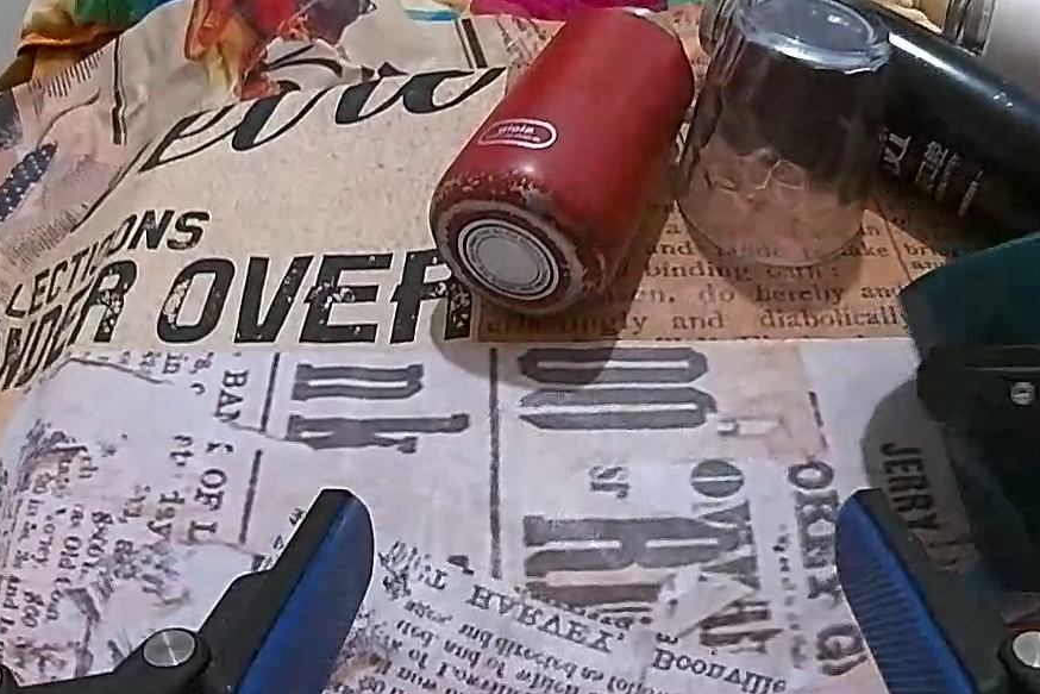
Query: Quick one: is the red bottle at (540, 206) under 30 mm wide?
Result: No
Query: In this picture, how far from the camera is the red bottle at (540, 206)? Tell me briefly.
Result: From the viewpoint of this photo, the red bottle at (540, 206) is 195 mm away.
